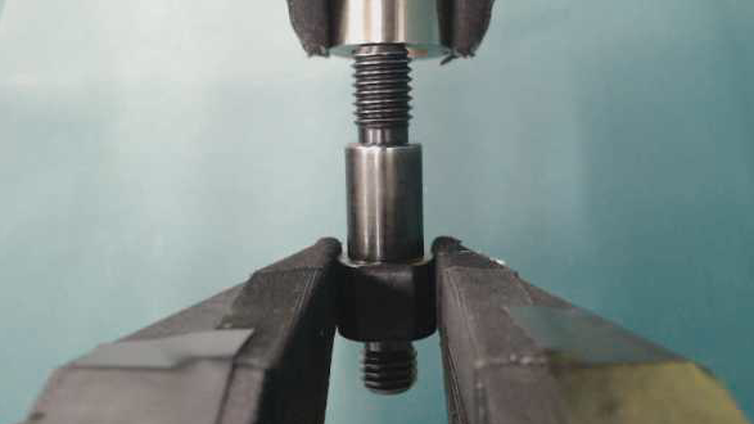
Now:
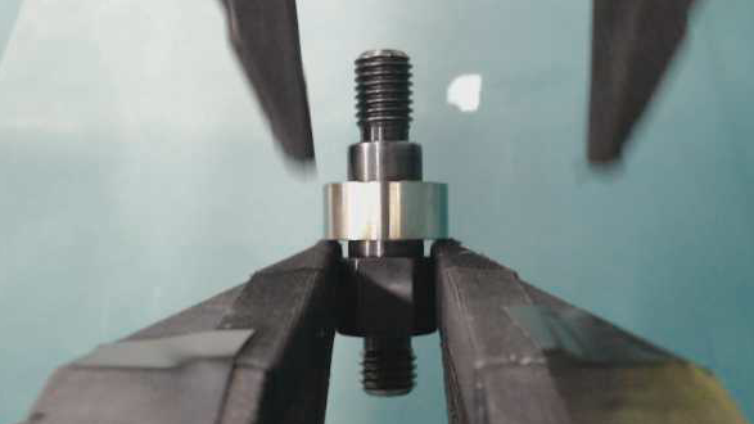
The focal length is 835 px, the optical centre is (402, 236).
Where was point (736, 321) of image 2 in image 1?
[738, 257]
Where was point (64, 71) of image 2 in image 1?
[62, 28]
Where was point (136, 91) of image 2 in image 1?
[135, 47]
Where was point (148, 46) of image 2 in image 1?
[145, 2]
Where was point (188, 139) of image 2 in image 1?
[187, 92]
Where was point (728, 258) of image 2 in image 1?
[730, 196]
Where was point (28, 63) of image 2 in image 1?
[26, 22]
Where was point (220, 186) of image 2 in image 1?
[220, 137]
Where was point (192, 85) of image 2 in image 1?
[189, 39]
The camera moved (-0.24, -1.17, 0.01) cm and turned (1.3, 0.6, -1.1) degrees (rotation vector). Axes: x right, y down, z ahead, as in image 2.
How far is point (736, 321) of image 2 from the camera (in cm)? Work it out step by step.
Same point in image 1: (738, 257)
Lens distortion: small
Without the rotation = (738, 257) rotated by (-1.3, -0.6, 1.1) degrees = (728, 282)
Shift in y = 282 - 321 = -39 px
Pixels from centre = 282 - 236 = 46 px
Depth = (focal length * move down - pixels from centre * move ahead) / shift = (835 * (-1.17) - 46 * 0.01) / (-39) = (-976.95 - 0.46) / (-39) = -977.41 / (-39) = 25.1 cm
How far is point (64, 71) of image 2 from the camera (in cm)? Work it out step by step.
Same point in image 1: (62, 28)
Lens distortion: small
Without the rotation = (62, 28) rotated by (-1.3, -0.6, 1.1) degrees = (58, 41)
Shift in y = 41 - 71 = -30 px
Pixels from centre = 41 - 236 = -195 px
Depth = (focal length * move down - pixels from centre * move ahead) / shift = (835 * (-1.17) - (-195) * 0.01) / (-30) = (-976.95 - (-1.95)) / (-30) = -975 / (-30) = 32.5 cm
